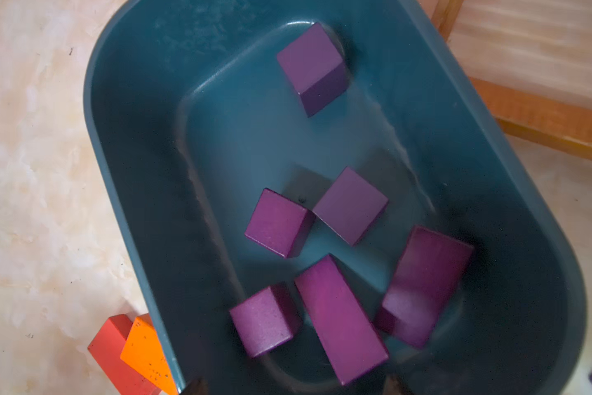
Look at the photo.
Input: Let me know the length of the long purple brick near column 434, row 260. (Unit: cm) Round it.
Output: roughly 6 cm
Input: Compute the depth of the long purple brick near column 434, row 260 in camera coordinates. (Unit: cm) Round it.
Output: roughly 14 cm
